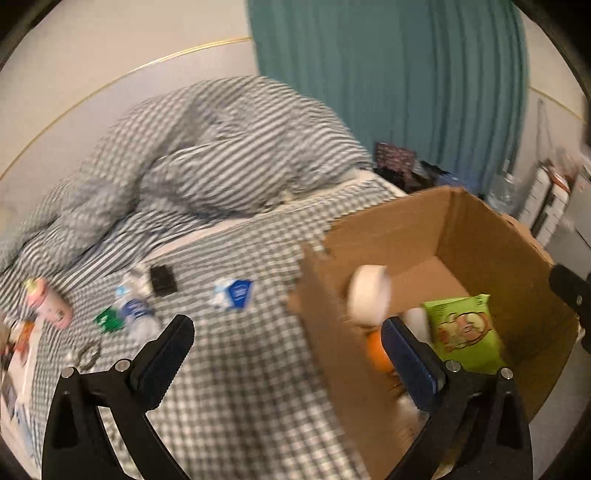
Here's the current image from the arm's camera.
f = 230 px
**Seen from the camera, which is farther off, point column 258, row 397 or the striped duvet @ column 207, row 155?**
The striped duvet @ column 207, row 155.

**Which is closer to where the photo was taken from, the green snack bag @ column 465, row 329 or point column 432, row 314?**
The green snack bag @ column 465, row 329.

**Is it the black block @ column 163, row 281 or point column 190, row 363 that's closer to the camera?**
Point column 190, row 363.

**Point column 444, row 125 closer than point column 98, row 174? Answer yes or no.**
No.

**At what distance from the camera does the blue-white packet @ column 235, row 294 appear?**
About 36.0 cm.

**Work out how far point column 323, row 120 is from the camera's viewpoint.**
About 51.9 cm.

